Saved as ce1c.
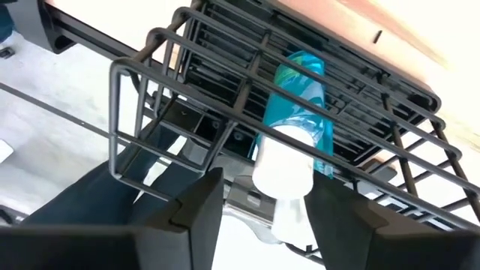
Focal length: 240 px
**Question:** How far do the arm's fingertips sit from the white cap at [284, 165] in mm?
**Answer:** The white cap at [284, 165] is 25 mm away.

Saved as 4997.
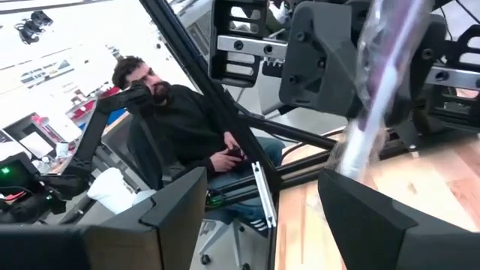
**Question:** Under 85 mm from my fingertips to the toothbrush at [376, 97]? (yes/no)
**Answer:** Yes

